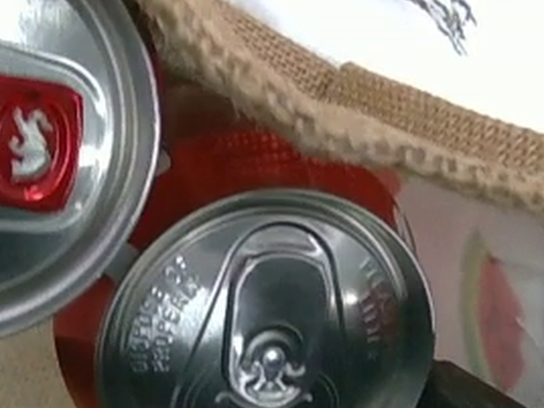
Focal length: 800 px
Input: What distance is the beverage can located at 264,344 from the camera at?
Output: The depth is 0.119 m.
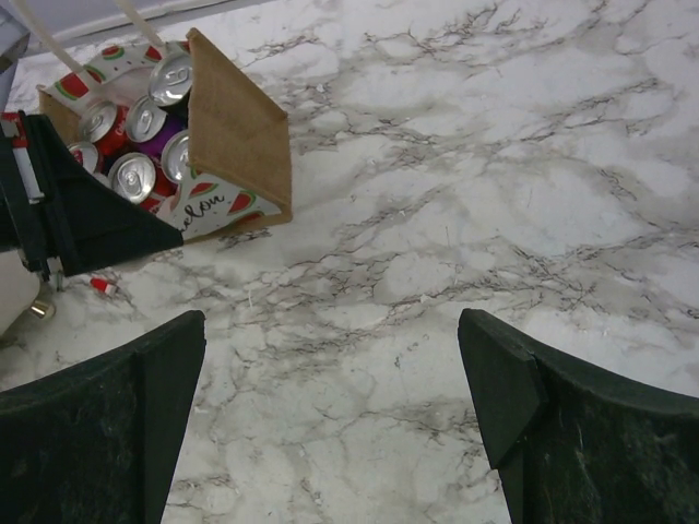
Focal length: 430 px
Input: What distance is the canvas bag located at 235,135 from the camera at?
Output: The depth is 0.381 m.
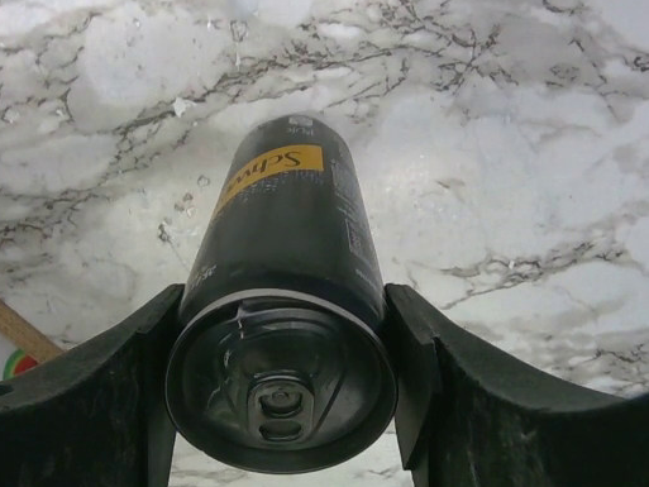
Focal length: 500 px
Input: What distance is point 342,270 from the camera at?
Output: The depth is 0.117 m.
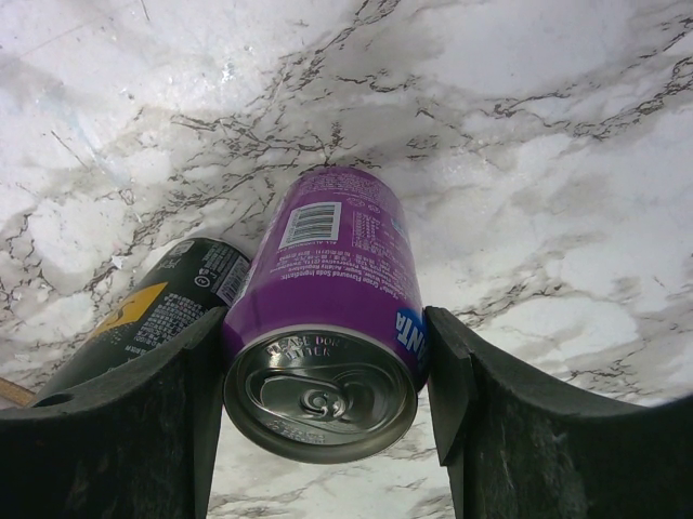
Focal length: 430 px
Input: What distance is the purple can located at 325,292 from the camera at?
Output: The depth is 0.110 m.
